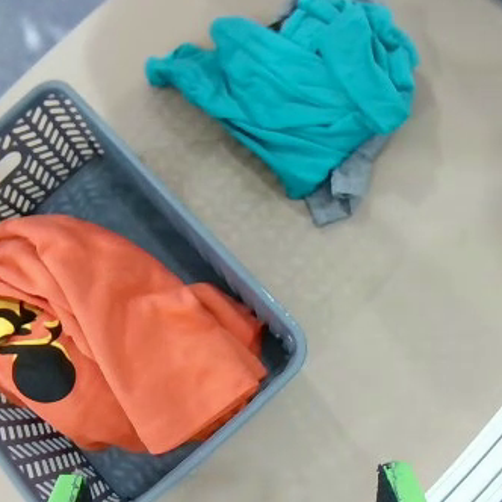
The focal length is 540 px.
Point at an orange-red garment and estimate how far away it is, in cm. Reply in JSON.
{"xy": [109, 334], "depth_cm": 39.4}
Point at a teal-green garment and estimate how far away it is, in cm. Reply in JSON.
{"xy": [312, 82], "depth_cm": 44.9}
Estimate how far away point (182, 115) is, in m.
0.52
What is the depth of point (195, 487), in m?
0.47
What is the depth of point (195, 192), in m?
0.51
